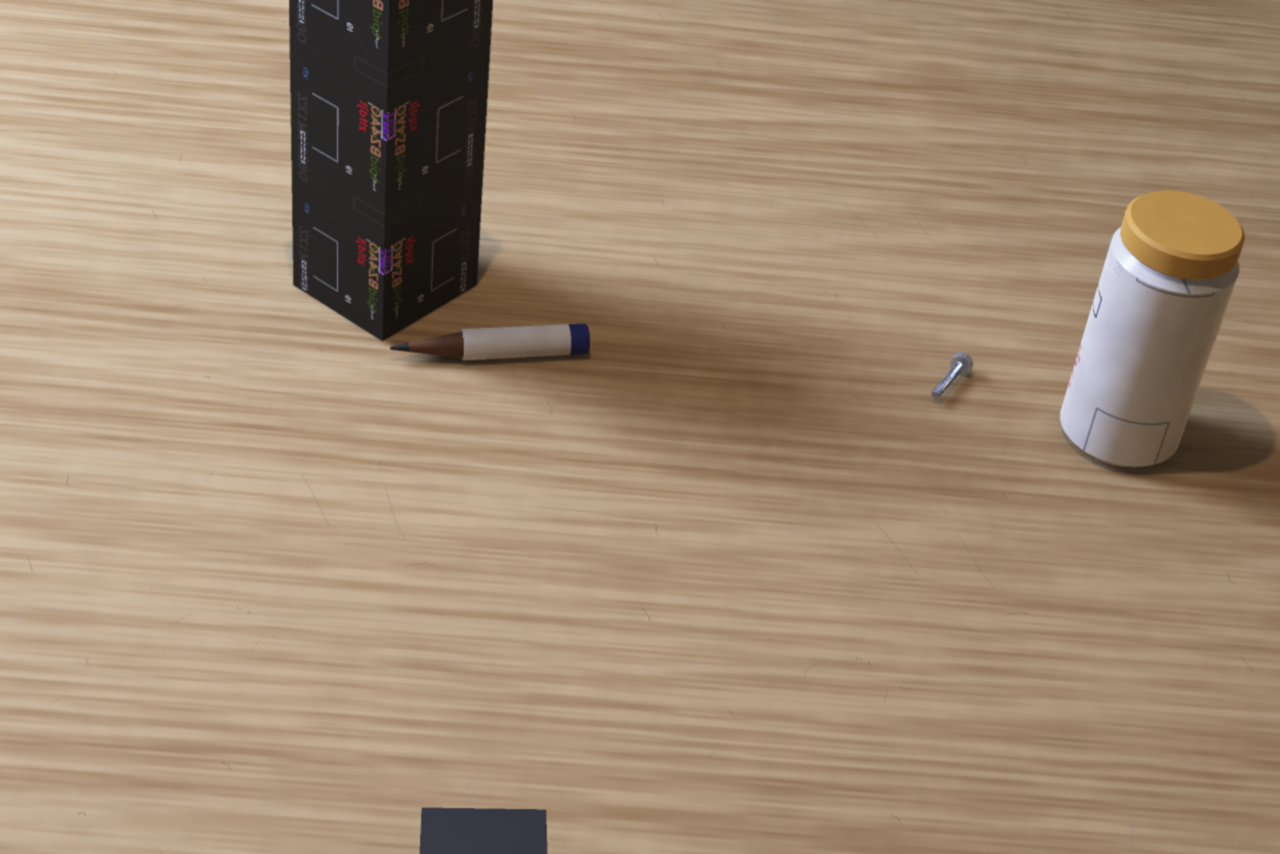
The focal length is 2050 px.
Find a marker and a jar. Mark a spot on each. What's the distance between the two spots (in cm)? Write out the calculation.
Marker: pixel (506, 342), depth ≈ 107.5 cm
Jar: pixel (1152, 328), depth ≈ 100.3 cm
Difference in the image plane ≈ 32.0 cm
Depth difference = 107.5 − 100.3 = 7.2 cm
Total distance = √(difference in the image plane² + depth difference²) = √(32.0² + 7.2²) = 32.8 cm
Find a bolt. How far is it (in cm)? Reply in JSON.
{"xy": [957, 368], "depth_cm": 110.4}
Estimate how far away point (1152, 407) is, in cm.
103.3
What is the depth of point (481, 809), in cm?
79.4
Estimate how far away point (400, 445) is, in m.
1.025
